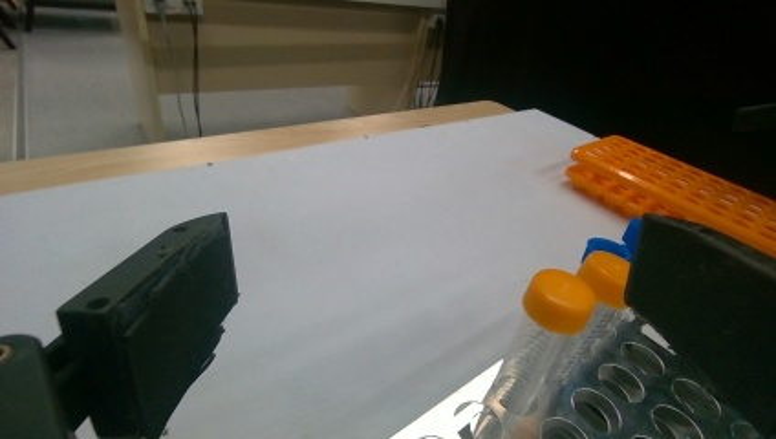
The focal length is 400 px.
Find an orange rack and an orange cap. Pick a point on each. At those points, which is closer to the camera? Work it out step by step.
Orange rack: pixel (628, 176), depth ≈ 43.5 cm
Orange cap: pixel (559, 297), depth ≈ 12.7 cm
Compare the depths: 12.7 < 43.5
Closer: orange cap
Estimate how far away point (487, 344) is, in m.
0.274
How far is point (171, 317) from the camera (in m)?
0.065
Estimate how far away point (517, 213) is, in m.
0.427
